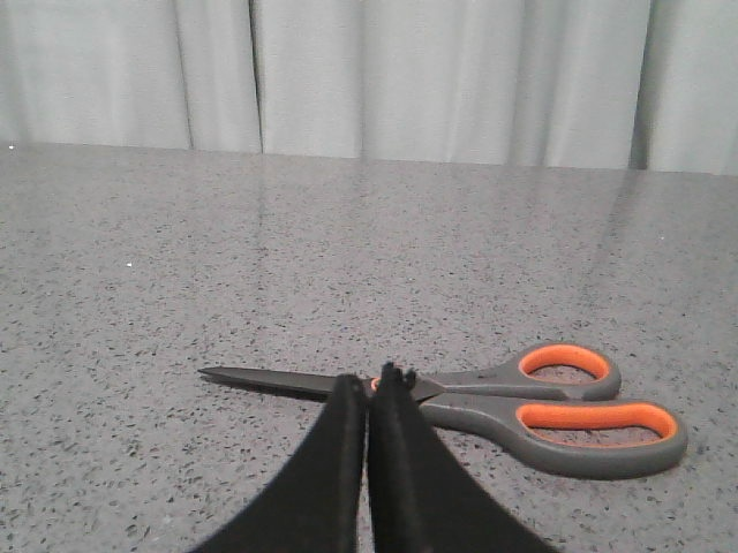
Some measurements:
The off-center distance of the scissors at (484, 418) from the gripper centerline is five centimetres to the right.
Counting only the direction the gripper points, the scissors at (484, 418) is ahead of the jaw tips by nine centimetres.
